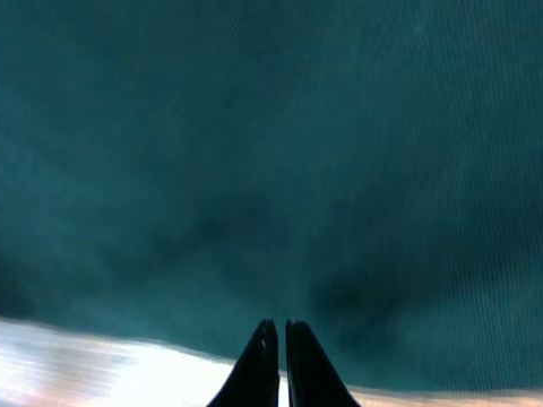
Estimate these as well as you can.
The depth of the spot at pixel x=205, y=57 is 0.095m.
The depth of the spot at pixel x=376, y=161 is 0.094m.
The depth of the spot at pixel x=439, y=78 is 0.079m.
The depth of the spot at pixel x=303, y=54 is 0.086m.
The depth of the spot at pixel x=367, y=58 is 0.081m.
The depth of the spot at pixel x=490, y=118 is 0.079m.
